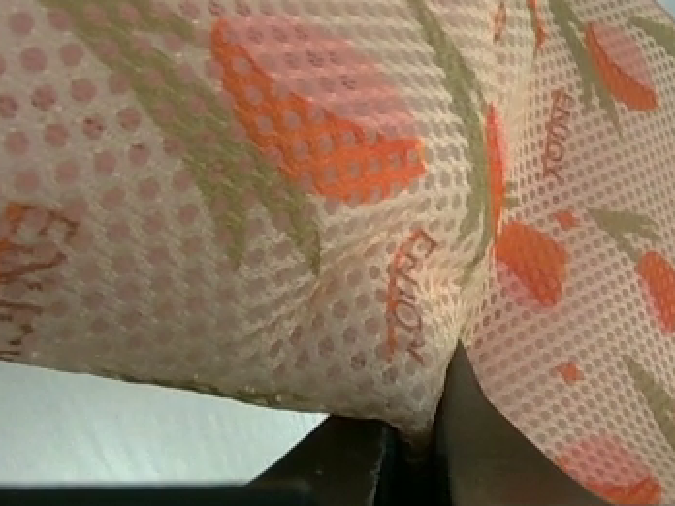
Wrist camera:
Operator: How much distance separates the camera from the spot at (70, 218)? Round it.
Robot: About 9 cm
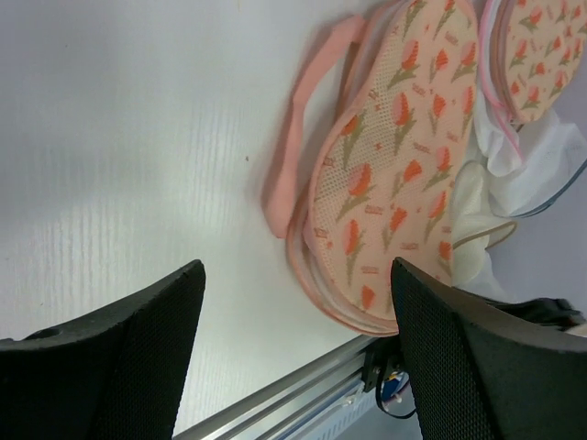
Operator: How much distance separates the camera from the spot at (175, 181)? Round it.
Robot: About 21 cm
